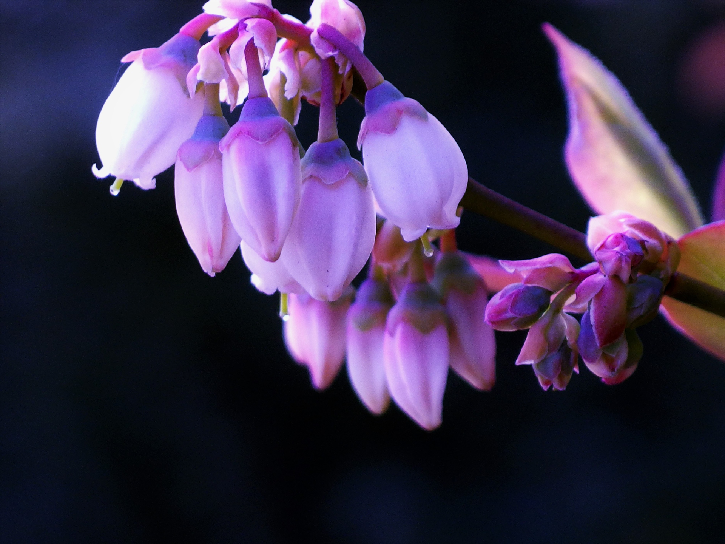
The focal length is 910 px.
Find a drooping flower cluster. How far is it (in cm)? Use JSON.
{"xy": [400, 328], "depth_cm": 6.5}
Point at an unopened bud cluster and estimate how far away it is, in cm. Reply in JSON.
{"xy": [590, 296], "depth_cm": 5.6}
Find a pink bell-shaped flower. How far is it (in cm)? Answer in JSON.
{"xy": [204, 197], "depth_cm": 5.3}
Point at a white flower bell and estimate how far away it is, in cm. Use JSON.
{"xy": [261, 177], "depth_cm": 5.0}
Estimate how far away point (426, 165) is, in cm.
5.1
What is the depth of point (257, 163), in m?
0.050
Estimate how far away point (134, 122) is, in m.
0.053
